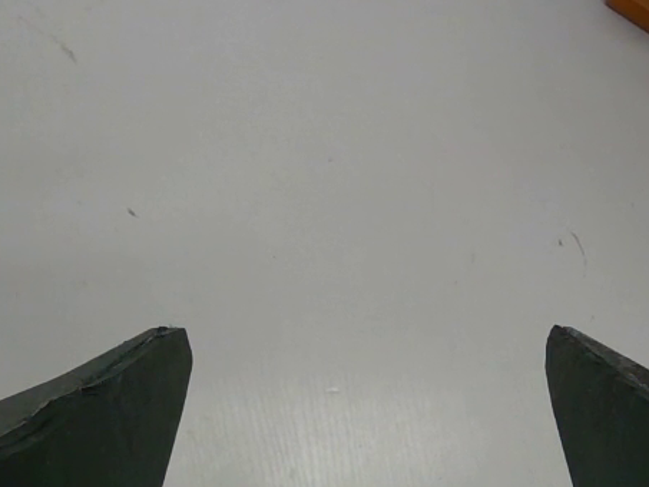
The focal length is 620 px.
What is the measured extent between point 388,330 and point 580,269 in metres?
0.164

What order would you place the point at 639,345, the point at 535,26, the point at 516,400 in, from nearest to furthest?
the point at 516,400 < the point at 639,345 < the point at 535,26

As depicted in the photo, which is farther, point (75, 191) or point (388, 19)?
point (388, 19)

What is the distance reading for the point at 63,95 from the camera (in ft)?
1.318

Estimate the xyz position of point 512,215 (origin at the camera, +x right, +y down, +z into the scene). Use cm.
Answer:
(14.0, -2.1, 45.4)

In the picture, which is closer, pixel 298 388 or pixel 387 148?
pixel 298 388

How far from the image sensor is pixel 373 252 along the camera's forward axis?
1.363 feet

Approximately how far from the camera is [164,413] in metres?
0.136

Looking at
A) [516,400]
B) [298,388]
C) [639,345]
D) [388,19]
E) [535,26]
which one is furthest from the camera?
[535,26]

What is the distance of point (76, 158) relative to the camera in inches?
15.34

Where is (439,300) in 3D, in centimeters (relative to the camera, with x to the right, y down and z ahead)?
(7.8, 3.8, 41.6)

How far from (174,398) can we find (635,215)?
1.474 feet

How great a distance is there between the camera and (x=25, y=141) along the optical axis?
38.6cm

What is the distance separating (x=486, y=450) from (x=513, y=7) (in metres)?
0.371

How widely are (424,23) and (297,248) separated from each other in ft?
0.736

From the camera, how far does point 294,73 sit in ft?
1.478

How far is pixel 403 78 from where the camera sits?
0.474 metres

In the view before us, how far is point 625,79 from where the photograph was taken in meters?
0.535

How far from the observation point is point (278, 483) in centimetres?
35.2

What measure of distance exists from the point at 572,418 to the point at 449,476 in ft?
0.898

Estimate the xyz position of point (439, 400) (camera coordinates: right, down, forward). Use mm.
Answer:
(74, 101, 391)

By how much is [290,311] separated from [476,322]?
0.128 meters
